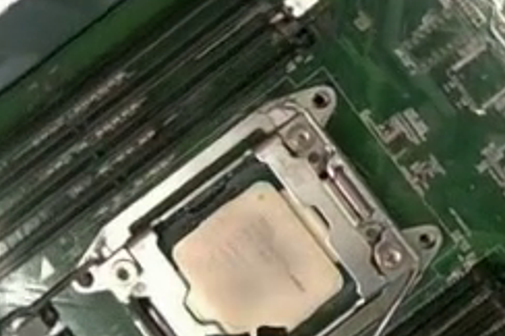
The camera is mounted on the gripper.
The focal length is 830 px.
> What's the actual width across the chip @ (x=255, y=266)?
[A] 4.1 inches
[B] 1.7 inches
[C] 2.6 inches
B
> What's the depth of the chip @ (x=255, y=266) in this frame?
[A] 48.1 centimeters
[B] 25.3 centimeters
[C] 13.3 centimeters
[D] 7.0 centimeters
B
